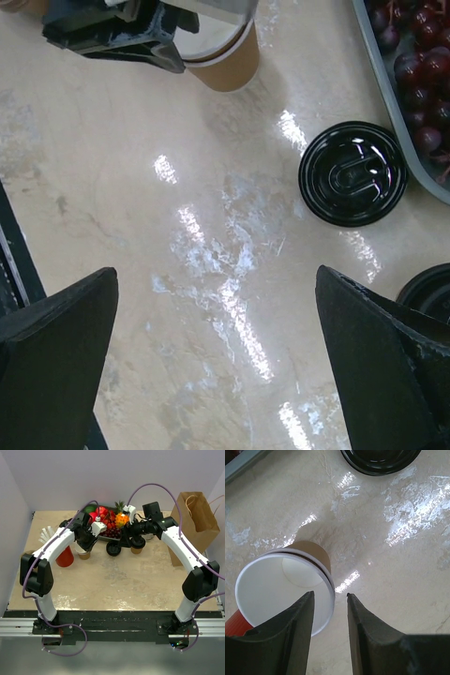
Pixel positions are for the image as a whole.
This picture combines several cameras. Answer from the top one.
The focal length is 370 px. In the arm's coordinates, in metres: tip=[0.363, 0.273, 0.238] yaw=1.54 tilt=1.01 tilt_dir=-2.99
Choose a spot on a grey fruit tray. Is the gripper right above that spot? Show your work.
Grey fruit tray: at (442, 188)
Spot straight below the gripper: (283, 272)
Gap right in the image ≈ 0.125 m
Gap up in the image ≈ 0.061 m
Image right, in the arm's axes = (cos(yaw), sin(yaw)) = (cos(1.54), sin(1.54)) = (0.031, 1.000)
Image up, in the arm's axes = (-sin(yaw), cos(yaw)) = (-1.000, 0.031)
Move = gap right · image right + gap up · image up = 0.125 · (0.031, 1.000) + 0.061 · (-1.000, 0.031) = (-0.057, 0.127) m
Goal = tip + move = (0.363, 0.273) + (-0.057, 0.127) = (0.306, 0.400) m
Length of the move = √((-0.057)² + 0.127²) = 0.139 m
Lined up (within 0.02 m)? 0.139 ≥ 0.02, so no
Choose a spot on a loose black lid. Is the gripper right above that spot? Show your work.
Loose black lid: at (352, 173)
Spot straight below the gripper: (283, 272)
Gap right in the image ≈ 0.066 m
Gap up in the image ≈ 0.087 m
Image right, in the arm's axes = (cos(yaw), sin(yaw)) = (cos(1.54), sin(1.54)) = (0.031, 1.000)
Image up, in the arm's axes = (-sin(yaw), cos(yaw)) = (-1.000, 0.031)
Move = gap right · image right + gap up · image up = 0.066 · (0.031, 1.000) + 0.087 · (-1.000, 0.031) = (-0.085, 0.069) m
Goal = tip + move = (0.363, 0.273) + (-0.085, 0.069) = (0.278, 0.342) m
Length of the move = √((-0.085)² + 0.069²) = 0.109 m
Lined up (within 0.02 m)? 0.109 ≥ 0.02, so no
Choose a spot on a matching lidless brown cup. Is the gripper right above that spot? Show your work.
Matching lidless brown cup: at (226, 47)
Spot straight below the gripper: (283, 272)
Gap right in the image ≈ -0.029 m
Gap up in the image ≈ 0.178 m
Image right, in the arm's axes = (cos(yaw), sin(yaw)) = (cos(1.54), sin(1.54)) = (0.031, 1.000)
Image up, in the arm's axes = (-sin(yaw), cos(yaw)) = (-1.000, 0.031)
Move = gap right · image right + gap up · image up = -0.029 · (0.031, 1.000) + 0.178 · (-1.000, 0.031) = (-0.179, -0.023) m
Goal = tip + move = (0.363, 0.273) + (-0.179, -0.023) = (0.184, 0.250) m
Length of the move = √((-0.179)² + (-0.023)²) = 0.180 m
Lined up (within 0.02 m)? 0.180 ≥ 0.02, so no
